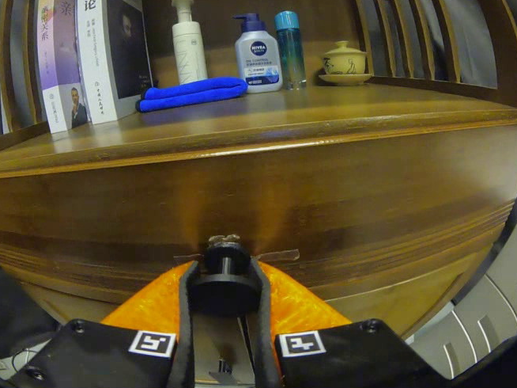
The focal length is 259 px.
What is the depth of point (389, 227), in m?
0.133
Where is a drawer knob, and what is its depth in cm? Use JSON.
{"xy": [224, 280], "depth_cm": 10.8}
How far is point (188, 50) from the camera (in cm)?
33.5
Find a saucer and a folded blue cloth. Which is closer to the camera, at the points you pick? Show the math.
Saucer: at (345, 79), depth ≈ 34.9 cm
Folded blue cloth: at (192, 94), depth ≈ 30.6 cm
Compare the depths: 30.6 < 34.9
Closer: folded blue cloth
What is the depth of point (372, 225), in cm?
13.3
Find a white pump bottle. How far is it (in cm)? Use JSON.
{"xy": [186, 40], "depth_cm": 33.0}
